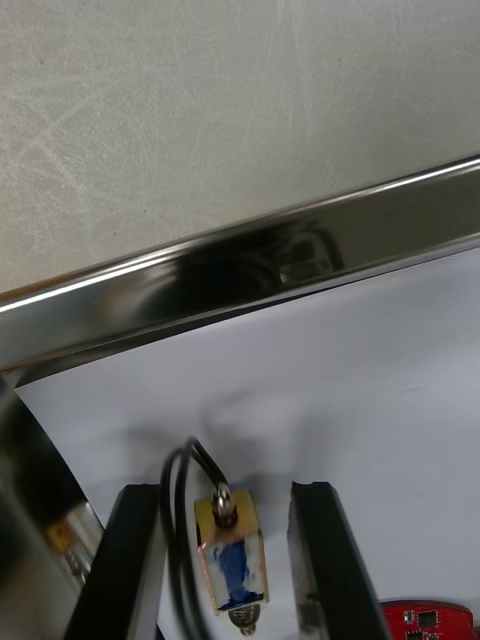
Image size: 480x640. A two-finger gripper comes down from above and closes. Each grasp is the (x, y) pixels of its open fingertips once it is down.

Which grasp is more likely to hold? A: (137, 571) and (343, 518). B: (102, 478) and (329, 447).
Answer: A

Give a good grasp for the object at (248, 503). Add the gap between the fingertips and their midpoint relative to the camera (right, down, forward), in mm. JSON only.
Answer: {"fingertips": [[171, 558], [304, 528]], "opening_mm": 38, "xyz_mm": [2, 65, 108]}

